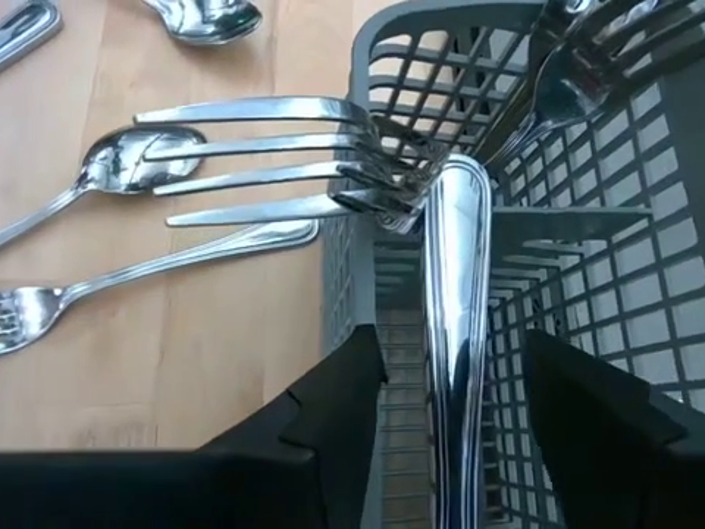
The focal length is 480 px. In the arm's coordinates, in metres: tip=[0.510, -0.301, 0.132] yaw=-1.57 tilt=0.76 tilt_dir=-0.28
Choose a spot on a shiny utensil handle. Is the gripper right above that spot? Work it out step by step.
Shiny utensil handle: at (454, 315)
Spot straight below the gripper: (448, 347)
Offset right in the picture ~ -0.002 m
Offset up in the picture ~ 0.006 m
Picture right, in the arm's axes = (cos(yaw), sin(yaw)) = (cos(-1.57), sin(-1.57)) = (0.001, -1.000)
Picture up, in the arm's axes = (-sin(yaw), cos(yaw)) = (1.000, 0.001)
Move = offset right * picture right + offset up * picture up = -0.002 * (0.001, -1.000) + 0.006 * (1.000, 0.001) = (0.006, 0.002) m
New position = tip + move = (0.510, -0.301) + (0.006, 0.002) = (0.516, -0.299) m
Distance to move = sqrt(0.006**2 + 0.002**2) = 0.006 m
Lined up (within 0.02 m)? 0.006 < 0.02, so yes
